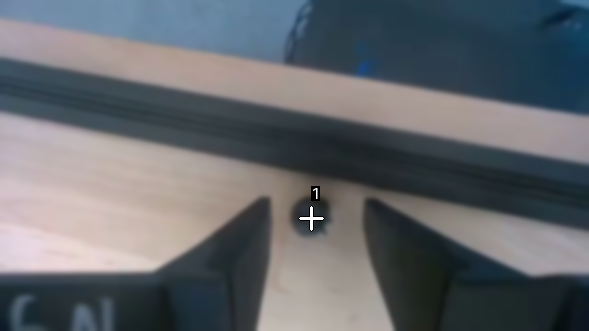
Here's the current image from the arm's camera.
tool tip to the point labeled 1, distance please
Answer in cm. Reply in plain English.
About 0.4 centimetres.

